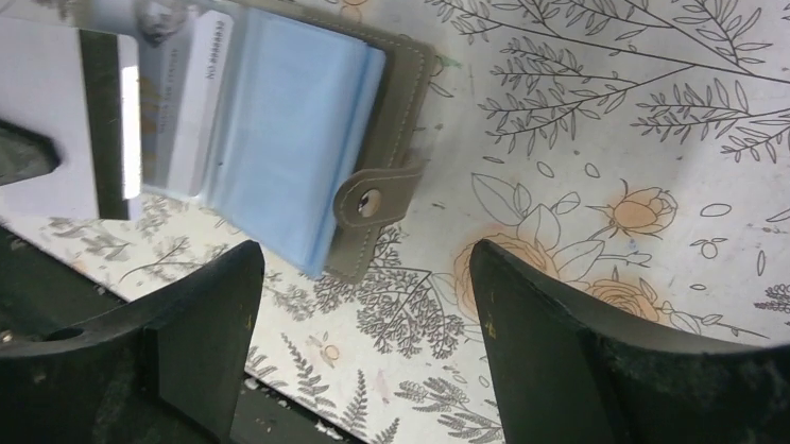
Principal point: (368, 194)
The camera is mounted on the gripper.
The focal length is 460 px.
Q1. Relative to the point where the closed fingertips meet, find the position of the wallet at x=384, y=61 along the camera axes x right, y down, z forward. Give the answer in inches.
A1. (0.3, -2.7, 0.8)

